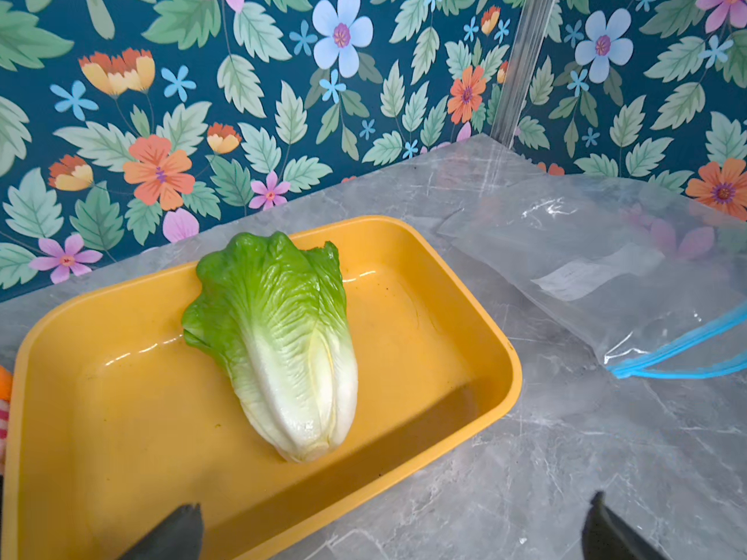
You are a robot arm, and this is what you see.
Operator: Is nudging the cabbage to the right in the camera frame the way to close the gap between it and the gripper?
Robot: yes
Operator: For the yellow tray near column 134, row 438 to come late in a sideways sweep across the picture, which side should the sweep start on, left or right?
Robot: right
